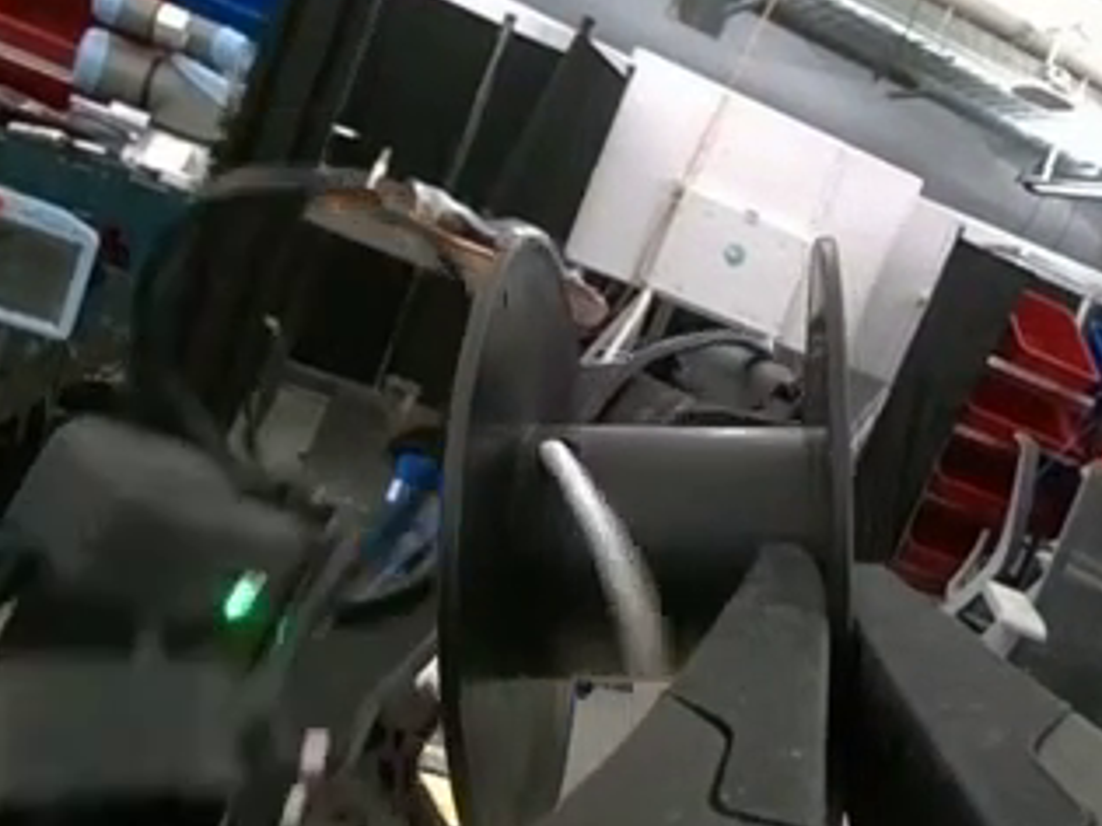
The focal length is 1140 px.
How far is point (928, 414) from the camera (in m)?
4.785
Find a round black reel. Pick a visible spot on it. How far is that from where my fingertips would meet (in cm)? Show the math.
Where the fingertips would meet: pixel (832, 605), depth ≈ 10.9 cm
Round black reel: pixel (722, 491), depth ≈ 12.0 cm
Forward = object depth - fingertip depth = 12.0 - 10.9 = 1.1 cm
Right of the fingertips ≈ -1.1 cm
Down from the fingertips ≈ -1.0 cm
Distance = √(forward² + right² + down²) = √(1.1² + (-1.1)² + (-1.0)²) = 1.8 cm
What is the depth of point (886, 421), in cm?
487.1
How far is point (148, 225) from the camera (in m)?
2.113
